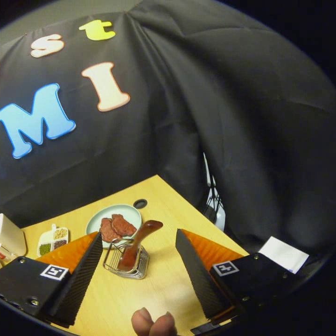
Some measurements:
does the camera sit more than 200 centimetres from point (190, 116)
No
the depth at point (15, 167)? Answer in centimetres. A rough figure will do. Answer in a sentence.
From the viewpoint of this photo, point (15, 167) is 42 centimetres away.
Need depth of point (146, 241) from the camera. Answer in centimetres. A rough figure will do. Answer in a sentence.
The depth of point (146, 241) is 39 centimetres.
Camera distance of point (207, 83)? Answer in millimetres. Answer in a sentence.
Along the camera's viewing axis, point (207, 83) is 551 millimetres out.
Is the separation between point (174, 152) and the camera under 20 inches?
No
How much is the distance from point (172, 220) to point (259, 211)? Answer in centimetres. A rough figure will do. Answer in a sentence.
Measured point to point, point (172, 220) and point (259, 211) are 47 centimetres apart.
